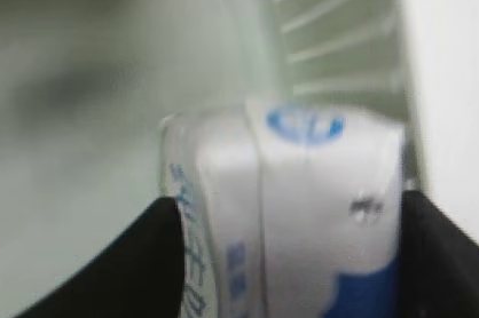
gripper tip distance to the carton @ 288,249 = 2.2 centimeters
